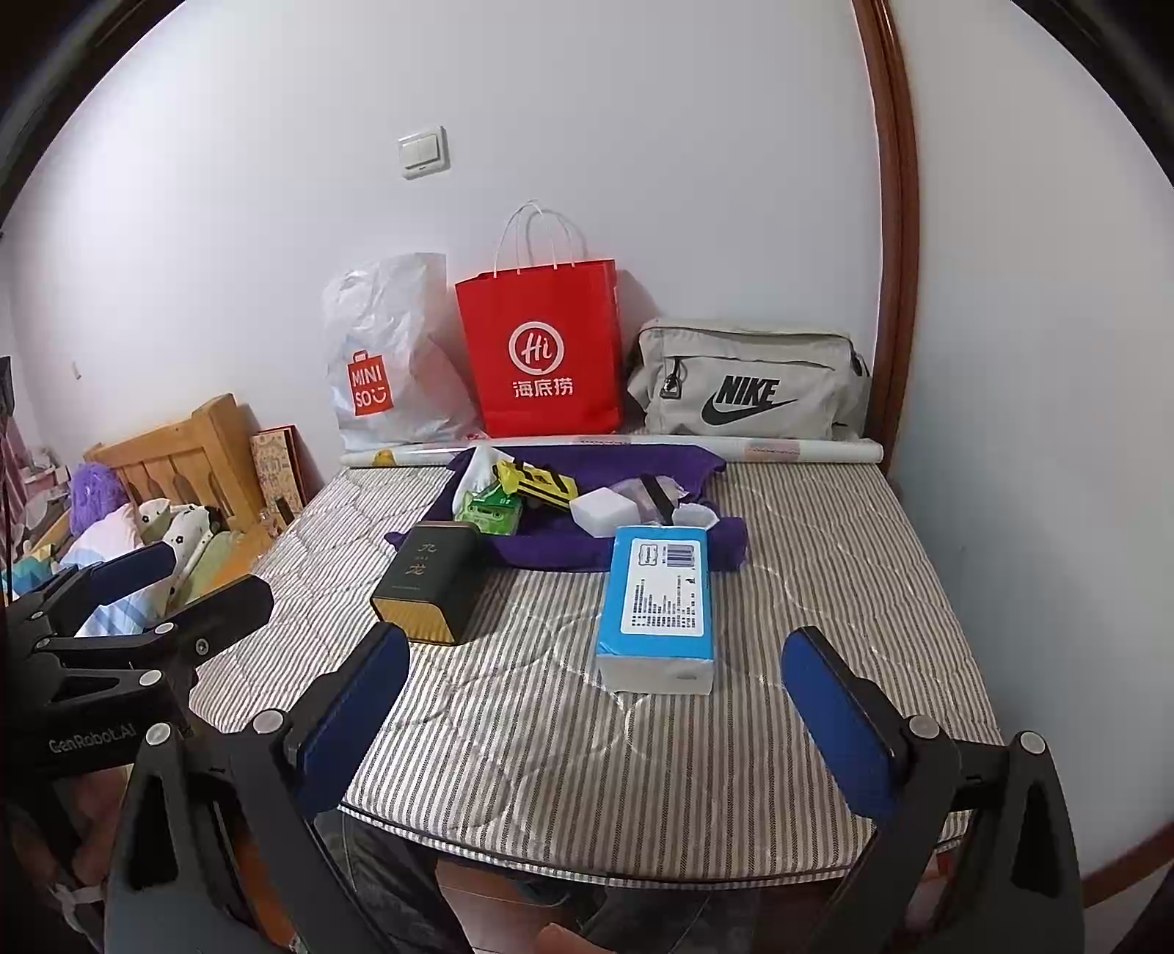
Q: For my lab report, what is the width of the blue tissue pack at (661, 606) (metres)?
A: About 0.089 m
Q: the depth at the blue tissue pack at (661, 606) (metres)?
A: About 0.357 m
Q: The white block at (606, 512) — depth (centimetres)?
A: About 48.1 cm
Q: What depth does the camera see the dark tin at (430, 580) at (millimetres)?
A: About 396 mm
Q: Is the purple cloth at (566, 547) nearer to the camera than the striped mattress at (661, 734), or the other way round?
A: The striped mattress
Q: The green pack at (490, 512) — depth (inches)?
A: About 20.1 in
